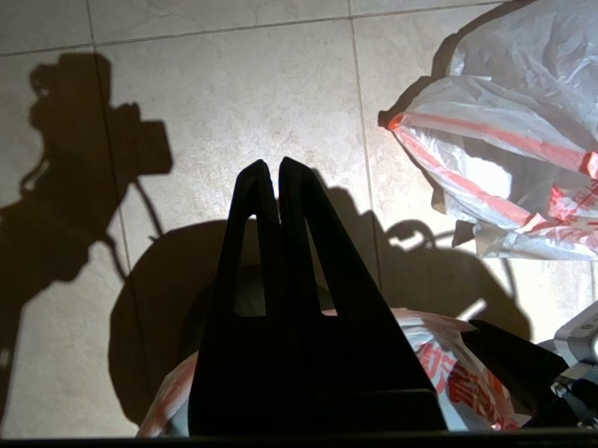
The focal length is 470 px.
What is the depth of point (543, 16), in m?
0.513
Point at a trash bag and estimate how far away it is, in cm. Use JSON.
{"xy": [546, 133], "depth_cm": 43.3}
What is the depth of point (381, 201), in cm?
58.5
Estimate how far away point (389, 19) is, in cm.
57.2
